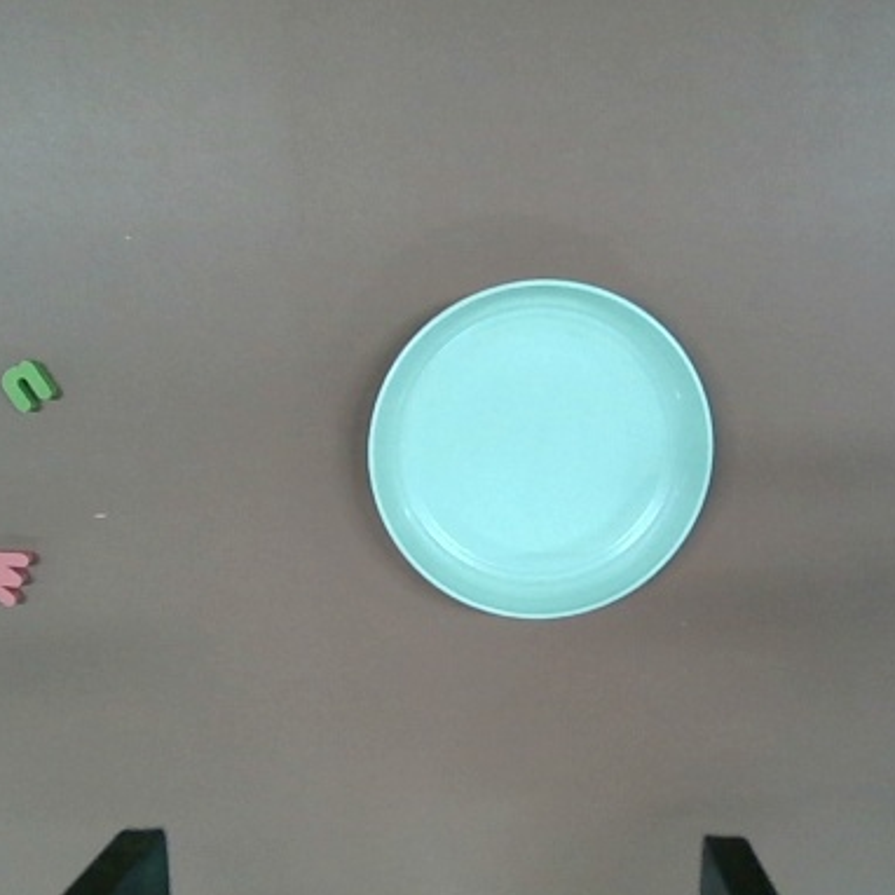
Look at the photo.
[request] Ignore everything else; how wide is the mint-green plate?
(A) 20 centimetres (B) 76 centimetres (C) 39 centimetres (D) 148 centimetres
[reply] A
